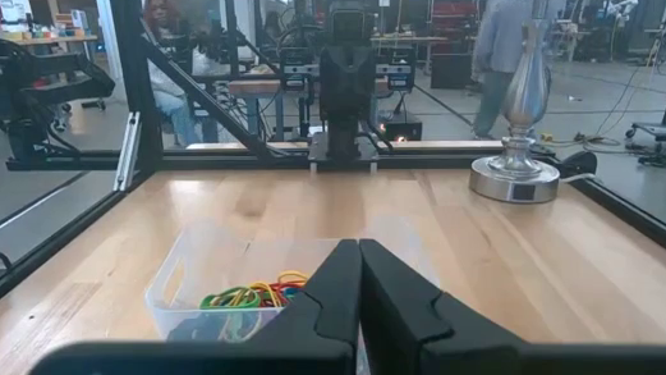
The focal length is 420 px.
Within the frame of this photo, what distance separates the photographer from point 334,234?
52.2cm

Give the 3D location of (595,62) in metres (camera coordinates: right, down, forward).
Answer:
(2.369, -1.132, 3.876)

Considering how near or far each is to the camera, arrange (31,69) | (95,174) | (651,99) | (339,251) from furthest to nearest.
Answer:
(651,99)
(95,174)
(31,69)
(339,251)

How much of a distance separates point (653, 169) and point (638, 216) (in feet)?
10.79

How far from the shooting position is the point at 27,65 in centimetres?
65.8

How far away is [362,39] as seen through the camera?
22.53 inches

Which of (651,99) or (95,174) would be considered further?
(651,99)

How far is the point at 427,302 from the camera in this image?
72 millimetres

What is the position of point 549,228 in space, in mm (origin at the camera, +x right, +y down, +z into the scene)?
(276, 53, 540)

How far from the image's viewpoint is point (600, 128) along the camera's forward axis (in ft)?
11.00

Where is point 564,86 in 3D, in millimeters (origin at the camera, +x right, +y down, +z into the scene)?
(2103, -917, 3886)

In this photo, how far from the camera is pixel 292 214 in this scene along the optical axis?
0.58 m

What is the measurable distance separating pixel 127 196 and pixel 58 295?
0.27 m

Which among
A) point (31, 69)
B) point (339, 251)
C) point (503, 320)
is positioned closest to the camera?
point (339, 251)

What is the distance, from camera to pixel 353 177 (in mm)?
732

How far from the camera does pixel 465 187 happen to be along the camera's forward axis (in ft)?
2.24

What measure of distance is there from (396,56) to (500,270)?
0.33 metres

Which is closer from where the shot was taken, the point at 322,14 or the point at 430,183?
the point at 322,14

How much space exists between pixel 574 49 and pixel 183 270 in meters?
4.46

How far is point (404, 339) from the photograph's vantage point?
0.219ft

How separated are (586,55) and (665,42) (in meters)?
0.59

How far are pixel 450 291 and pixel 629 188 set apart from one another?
110.96 inches

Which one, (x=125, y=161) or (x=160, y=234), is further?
(x=125, y=161)
